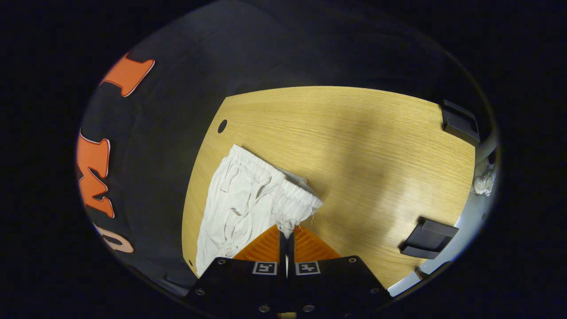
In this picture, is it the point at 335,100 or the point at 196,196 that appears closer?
the point at 335,100

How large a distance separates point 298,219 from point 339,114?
19.0 centimetres

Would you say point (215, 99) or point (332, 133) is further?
point (215, 99)

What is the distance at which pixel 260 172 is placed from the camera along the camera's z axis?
0.260 metres

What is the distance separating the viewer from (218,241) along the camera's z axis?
0.929 ft

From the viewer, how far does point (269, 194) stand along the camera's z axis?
0.230 metres

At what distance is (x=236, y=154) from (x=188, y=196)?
0.426m

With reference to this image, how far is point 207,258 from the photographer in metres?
0.313

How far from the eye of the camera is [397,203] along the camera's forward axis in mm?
130

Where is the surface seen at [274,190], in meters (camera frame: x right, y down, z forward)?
(-0.016, 0.050, 0.226)

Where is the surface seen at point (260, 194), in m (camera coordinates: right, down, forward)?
(-0.042, 0.062, 0.242)

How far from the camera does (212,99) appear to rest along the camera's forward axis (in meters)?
0.491

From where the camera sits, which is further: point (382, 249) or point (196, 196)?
point (196, 196)

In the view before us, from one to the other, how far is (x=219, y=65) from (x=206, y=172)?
0.503 meters

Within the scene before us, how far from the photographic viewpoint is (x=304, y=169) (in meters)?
0.222

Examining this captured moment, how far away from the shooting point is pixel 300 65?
501 millimetres

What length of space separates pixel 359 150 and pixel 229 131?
0.370m

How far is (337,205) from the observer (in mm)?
177

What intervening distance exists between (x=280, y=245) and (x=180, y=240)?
0.843 meters

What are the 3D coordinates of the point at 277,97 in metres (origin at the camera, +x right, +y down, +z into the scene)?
(-0.017, -0.184, 0.319)

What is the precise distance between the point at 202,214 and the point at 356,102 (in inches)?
20.94

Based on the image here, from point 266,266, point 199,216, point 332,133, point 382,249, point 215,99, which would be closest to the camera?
point 266,266

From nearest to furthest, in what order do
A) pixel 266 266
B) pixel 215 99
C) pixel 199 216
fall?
1. pixel 266 266
2. pixel 199 216
3. pixel 215 99
